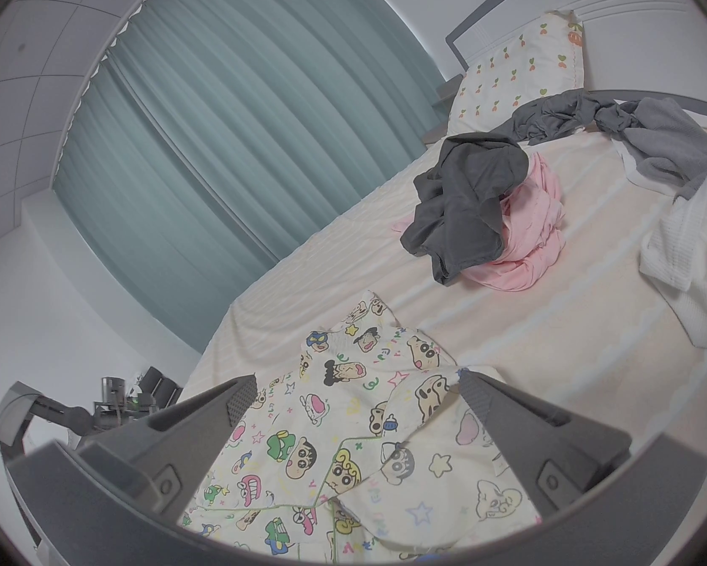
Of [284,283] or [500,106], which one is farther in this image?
[284,283]

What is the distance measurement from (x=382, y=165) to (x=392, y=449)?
1439 millimetres

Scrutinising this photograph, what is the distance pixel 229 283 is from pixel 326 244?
4.085ft

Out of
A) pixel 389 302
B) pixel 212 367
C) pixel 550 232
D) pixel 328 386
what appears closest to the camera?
pixel 550 232

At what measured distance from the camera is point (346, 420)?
23.9cm

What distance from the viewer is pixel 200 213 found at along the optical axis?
135.4 cm

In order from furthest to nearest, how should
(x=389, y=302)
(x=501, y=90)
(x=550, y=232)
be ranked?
(x=501, y=90)
(x=389, y=302)
(x=550, y=232)

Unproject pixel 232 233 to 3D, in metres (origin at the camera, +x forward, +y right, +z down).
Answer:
(1.461, -0.899, -0.356)

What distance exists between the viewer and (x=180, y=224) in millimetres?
1377

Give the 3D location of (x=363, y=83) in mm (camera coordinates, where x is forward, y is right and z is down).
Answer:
(1012, 62, -1192)

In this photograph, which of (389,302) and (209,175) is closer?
(389,302)

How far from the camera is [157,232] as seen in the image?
137.9cm

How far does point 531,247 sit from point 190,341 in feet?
9.19

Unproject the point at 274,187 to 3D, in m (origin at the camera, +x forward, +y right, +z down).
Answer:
(1.313, -0.522, -0.628)

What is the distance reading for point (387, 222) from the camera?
63.1cm

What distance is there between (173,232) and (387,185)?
165.8 cm

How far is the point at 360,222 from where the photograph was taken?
78.4 cm

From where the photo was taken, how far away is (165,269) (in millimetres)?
1559

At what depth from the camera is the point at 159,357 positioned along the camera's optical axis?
169.8 centimetres

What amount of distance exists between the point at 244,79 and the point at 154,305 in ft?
7.16

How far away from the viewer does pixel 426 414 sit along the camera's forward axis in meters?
0.18

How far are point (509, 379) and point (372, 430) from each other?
0.15 metres
